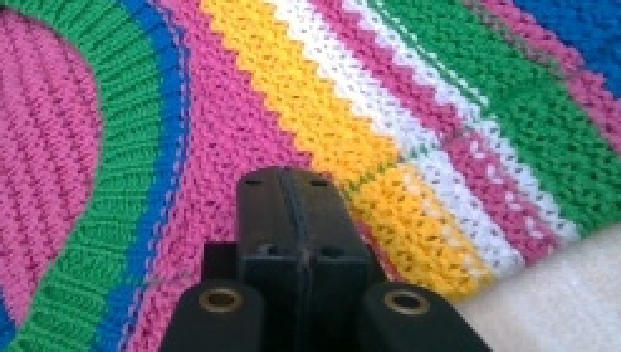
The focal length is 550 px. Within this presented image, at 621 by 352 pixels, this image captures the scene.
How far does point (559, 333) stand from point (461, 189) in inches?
1.48

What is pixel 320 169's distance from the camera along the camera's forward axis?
95 millimetres

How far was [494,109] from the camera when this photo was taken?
0.10 meters

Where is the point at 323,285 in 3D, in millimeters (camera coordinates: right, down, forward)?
(1, 14, 72)

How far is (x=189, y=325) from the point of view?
0.06 metres

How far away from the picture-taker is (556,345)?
0.11 meters

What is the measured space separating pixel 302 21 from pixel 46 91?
59mm

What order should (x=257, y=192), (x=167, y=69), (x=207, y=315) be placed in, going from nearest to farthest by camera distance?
(x=207, y=315) < (x=257, y=192) < (x=167, y=69)

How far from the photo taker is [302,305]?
2.83 inches

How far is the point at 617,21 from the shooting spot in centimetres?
10.0

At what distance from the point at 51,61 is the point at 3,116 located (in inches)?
0.67

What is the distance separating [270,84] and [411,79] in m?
0.03

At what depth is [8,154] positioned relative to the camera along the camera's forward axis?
4.31 inches

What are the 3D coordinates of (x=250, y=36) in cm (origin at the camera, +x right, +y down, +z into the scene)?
(-1.2, -2.8, 10.7)

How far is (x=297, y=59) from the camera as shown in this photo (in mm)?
102

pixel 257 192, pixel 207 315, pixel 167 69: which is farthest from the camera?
pixel 167 69

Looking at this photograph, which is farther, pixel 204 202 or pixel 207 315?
pixel 204 202

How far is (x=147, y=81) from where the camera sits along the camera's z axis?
10.7cm

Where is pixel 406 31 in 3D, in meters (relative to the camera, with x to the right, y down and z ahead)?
(0.017, -0.026, 0.102)

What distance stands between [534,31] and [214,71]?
0.186 feet

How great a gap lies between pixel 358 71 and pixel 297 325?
0.05 m

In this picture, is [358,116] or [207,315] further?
[358,116]

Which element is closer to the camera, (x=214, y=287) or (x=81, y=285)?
(x=214, y=287)
